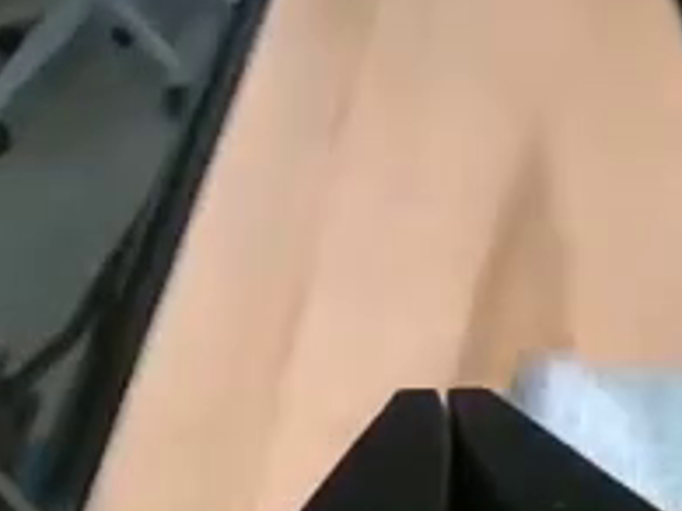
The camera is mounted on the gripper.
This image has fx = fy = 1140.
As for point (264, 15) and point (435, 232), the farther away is point (264, 15).
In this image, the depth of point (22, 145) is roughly 2084 millimetres.
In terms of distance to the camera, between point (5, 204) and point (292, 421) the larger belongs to point (5, 204).
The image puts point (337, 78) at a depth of 442 millimetres.
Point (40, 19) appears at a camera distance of 2469 millimetres.
